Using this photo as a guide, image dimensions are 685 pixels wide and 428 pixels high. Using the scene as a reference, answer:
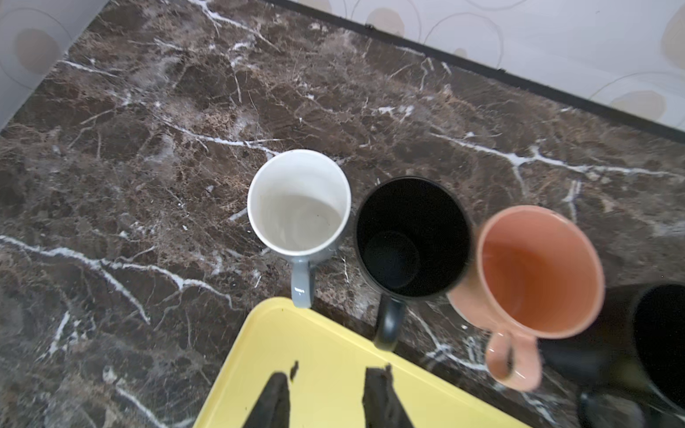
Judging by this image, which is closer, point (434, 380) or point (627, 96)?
point (434, 380)

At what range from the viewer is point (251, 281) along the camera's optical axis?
0.308 m

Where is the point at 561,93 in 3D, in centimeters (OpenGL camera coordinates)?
(28.2, 14.6, -39.9)

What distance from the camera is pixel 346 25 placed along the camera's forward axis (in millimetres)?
421

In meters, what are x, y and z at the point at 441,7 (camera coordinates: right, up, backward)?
(0.125, 0.247, -0.386)

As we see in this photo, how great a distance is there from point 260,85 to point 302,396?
1.127 feet

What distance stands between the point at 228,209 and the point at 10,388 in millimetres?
264

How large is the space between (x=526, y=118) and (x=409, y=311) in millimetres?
264

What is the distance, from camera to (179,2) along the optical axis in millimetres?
424

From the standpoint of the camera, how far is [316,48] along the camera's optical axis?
401 millimetres

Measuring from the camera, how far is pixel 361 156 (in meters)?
0.354

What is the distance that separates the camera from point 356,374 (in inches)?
11.04

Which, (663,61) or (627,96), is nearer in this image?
(663,61)

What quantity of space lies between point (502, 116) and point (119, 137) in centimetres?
47.6

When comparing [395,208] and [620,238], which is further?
[620,238]

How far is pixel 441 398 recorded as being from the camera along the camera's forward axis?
0.276 meters

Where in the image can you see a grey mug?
(298, 203)

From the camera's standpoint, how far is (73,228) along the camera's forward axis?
32.1cm
